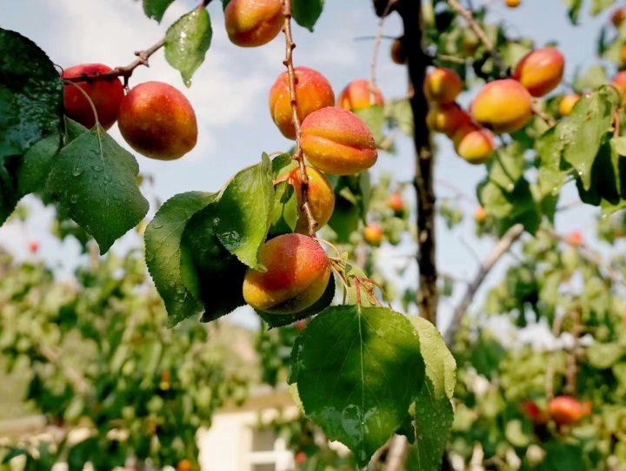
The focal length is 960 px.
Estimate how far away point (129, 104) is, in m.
0.56
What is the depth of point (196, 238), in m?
0.48
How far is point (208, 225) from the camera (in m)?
0.49
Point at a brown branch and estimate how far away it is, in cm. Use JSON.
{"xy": [481, 279], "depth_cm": 129.5}
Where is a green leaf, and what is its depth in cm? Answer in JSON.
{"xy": [357, 373], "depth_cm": 44.2}
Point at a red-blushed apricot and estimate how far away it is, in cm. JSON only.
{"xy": [288, 275], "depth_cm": 46.5}
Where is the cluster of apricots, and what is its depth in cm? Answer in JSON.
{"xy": [131, 111], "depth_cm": 56.1}
